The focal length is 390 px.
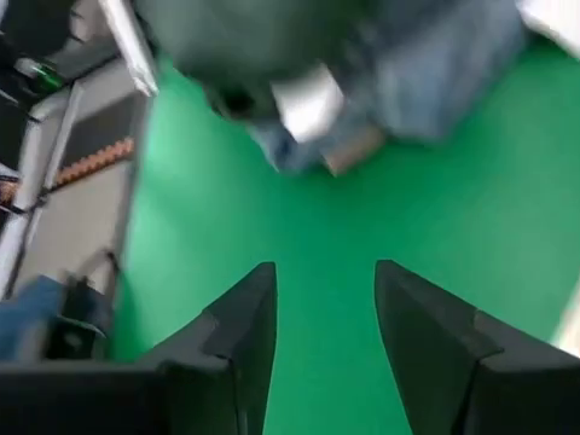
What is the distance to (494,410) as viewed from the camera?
5.5 centimetres

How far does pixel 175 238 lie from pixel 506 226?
24.2cm

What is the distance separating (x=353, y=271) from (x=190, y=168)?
7.82 inches

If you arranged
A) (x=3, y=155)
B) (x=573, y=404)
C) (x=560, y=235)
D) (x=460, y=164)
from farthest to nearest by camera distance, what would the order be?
1. (x=3, y=155)
2. (x=460, y=164)
3. (x=560, y=235)
4. (x=573, y=404)

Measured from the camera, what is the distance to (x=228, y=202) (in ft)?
1.048

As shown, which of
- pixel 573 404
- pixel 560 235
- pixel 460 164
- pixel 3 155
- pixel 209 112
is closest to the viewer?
pixel 573 404

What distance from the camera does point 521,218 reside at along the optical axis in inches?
8.32

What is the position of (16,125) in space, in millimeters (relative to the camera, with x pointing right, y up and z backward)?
(-1809, 611, -2551)

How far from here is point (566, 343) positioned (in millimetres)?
173

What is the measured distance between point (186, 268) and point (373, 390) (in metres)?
0.167

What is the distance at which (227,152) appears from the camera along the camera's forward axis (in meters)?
0.354

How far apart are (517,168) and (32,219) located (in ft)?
8.042

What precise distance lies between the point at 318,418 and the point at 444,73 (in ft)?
0.674

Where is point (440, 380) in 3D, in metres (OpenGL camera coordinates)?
(0.027, -0.029, -0.071)

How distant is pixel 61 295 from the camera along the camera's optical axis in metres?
0.287

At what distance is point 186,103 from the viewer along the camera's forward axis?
0.428 meters

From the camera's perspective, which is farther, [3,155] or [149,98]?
[3,155]

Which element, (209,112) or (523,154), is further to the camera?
(209,112)

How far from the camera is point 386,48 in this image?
0.220 m

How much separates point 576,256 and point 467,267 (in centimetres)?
5.0

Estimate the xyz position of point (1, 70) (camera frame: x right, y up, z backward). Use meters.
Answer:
(-0.415, 0.212, -0.555)

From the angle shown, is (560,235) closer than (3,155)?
Yes

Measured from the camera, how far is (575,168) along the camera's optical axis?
212 millimetres
